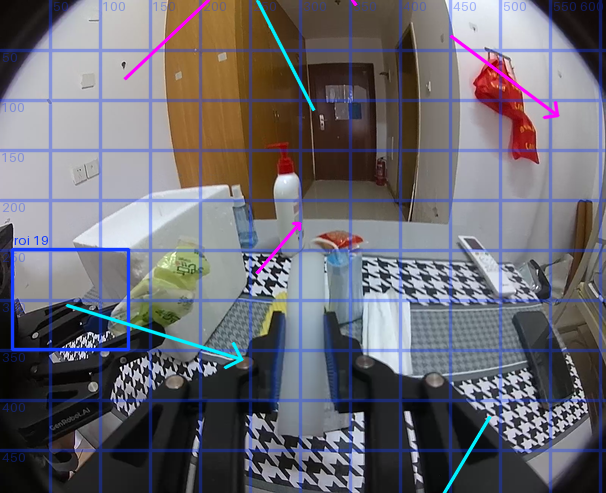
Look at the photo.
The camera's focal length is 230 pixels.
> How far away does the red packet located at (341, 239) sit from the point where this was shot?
about 417 millimeters
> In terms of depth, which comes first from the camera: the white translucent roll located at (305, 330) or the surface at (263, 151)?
the white translucent roll located at (305, 330)
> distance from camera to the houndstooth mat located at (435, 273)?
about 350 millimeters
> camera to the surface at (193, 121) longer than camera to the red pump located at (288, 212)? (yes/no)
yes
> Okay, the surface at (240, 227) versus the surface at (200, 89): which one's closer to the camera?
the surface at (240, 227)
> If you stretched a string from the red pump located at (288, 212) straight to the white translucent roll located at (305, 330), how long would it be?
about 288 millimeters
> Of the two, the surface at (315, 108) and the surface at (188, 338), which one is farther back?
the surface at (315, 108)
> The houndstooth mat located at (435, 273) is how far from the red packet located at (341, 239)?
about 179 millimeters
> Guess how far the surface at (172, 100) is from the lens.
about 1157 millimeters
